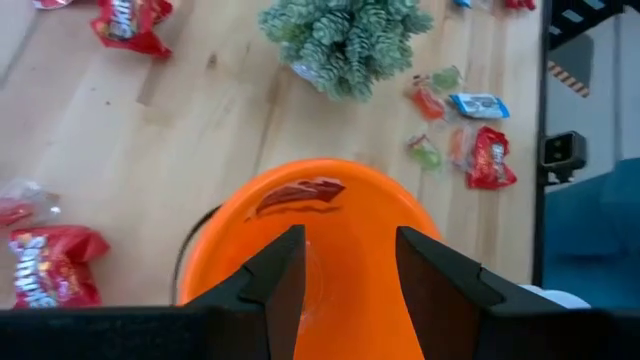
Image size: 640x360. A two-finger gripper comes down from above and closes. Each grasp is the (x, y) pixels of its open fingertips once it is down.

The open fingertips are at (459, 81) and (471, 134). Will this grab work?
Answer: No

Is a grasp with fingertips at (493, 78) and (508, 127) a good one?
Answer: No

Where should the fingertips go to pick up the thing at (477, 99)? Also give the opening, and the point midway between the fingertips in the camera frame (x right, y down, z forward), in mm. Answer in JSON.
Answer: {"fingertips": [[478, 89], [484, 126]], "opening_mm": 54, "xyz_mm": [216, -103, 439]}

